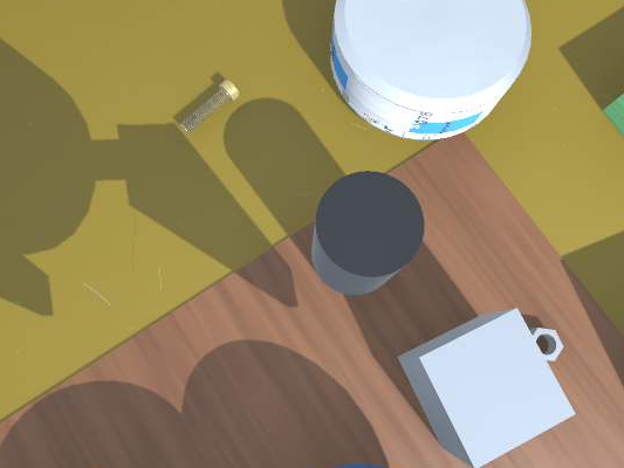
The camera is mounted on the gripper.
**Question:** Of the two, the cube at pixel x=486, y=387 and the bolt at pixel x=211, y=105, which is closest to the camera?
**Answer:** cube

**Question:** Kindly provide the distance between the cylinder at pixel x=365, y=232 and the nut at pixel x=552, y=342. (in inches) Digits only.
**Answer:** 4.1

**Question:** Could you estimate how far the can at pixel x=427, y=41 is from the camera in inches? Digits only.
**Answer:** 8.2

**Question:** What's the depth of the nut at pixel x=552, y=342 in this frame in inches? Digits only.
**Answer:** 8.4

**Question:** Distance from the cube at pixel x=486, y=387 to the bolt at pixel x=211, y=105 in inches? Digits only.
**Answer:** 6.4

